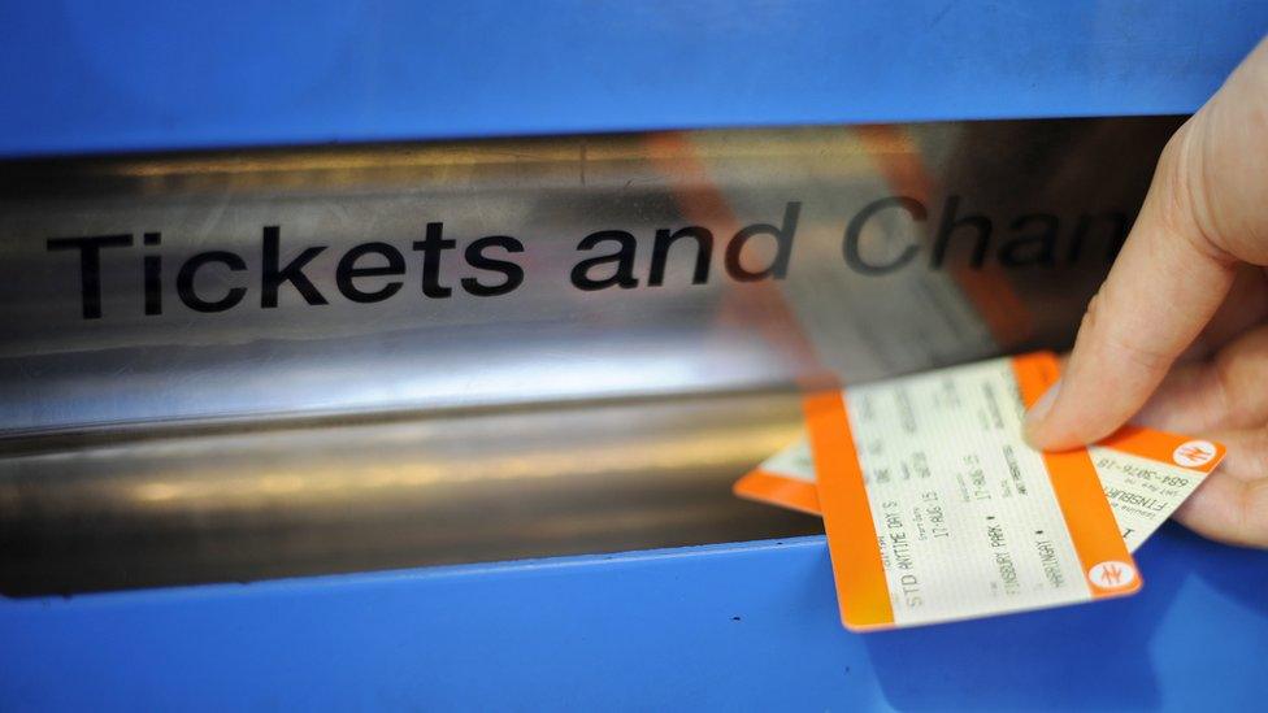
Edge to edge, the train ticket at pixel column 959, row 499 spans 53 mm.
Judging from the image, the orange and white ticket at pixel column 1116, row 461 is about 90 mm long.
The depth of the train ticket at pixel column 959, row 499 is 330 mm.
